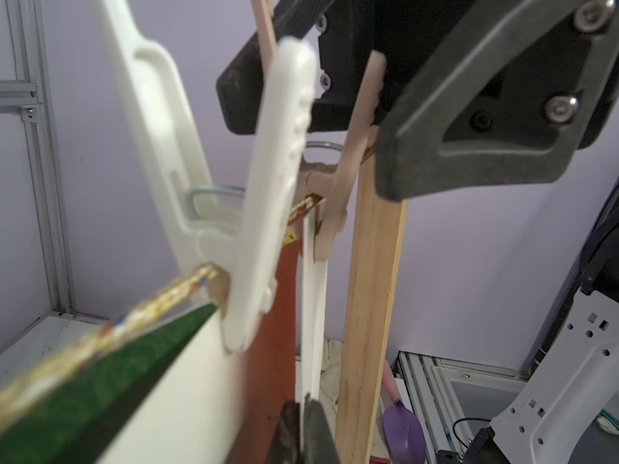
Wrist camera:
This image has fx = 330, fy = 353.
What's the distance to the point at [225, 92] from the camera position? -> Depth: 9.8 cm.
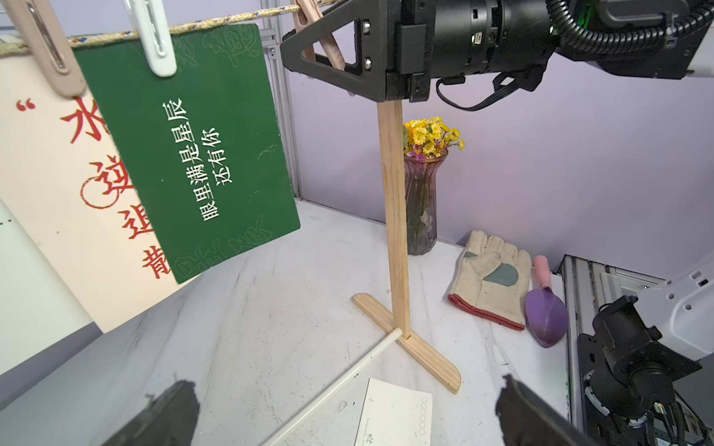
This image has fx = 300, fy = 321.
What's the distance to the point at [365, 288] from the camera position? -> Depth: 60.6 cm.
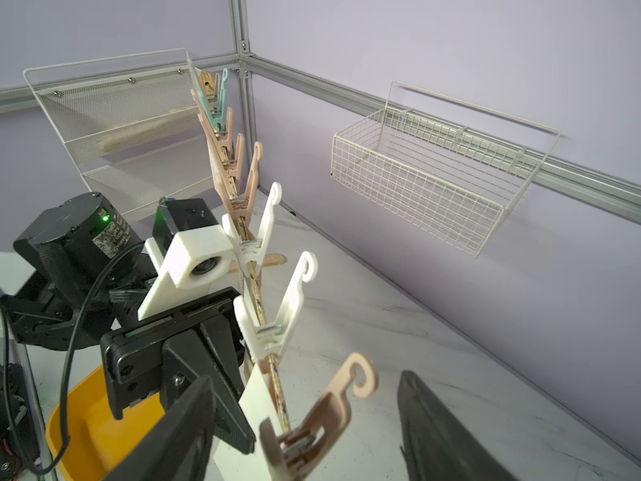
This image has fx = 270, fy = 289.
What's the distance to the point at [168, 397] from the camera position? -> Depth: 18.1 cm.
